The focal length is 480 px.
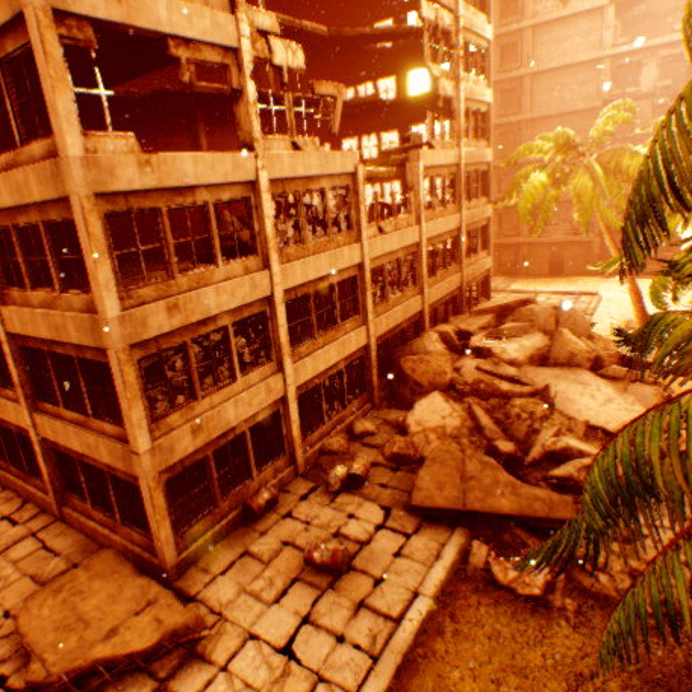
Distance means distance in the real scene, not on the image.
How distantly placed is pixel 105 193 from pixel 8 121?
10.9 m

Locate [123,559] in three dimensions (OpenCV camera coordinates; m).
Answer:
(-5.36, 5.13, 11.16)

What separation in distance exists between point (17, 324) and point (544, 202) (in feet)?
79.3

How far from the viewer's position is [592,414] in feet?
56.2

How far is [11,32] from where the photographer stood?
26.7 feet

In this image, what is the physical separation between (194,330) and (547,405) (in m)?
11.8

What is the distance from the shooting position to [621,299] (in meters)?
32.0

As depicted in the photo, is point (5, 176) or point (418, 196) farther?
point (418, 196)

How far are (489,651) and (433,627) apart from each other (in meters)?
1.19

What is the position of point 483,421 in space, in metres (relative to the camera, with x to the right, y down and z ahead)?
(4.23, 2.38, 15.70)

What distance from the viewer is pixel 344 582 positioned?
10.9 metres

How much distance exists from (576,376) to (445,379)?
484 centimetres

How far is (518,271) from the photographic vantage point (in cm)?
4247

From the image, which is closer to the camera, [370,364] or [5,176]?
[5,176]

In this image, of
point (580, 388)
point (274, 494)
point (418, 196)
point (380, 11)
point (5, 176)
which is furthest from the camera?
point (380, 11)

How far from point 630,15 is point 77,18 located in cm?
4823

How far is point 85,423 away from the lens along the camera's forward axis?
11.3 metres

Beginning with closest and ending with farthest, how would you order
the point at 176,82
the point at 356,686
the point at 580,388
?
1. the point at 356,686
2. the point at 580,388
3. the point at 176,82

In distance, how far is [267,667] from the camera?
8.98 metres

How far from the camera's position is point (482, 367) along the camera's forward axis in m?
18.8

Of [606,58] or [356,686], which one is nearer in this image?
[356,686]

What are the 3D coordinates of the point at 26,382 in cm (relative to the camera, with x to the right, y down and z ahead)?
(-868, 99, 1233)

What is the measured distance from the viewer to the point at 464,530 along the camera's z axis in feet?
40.2
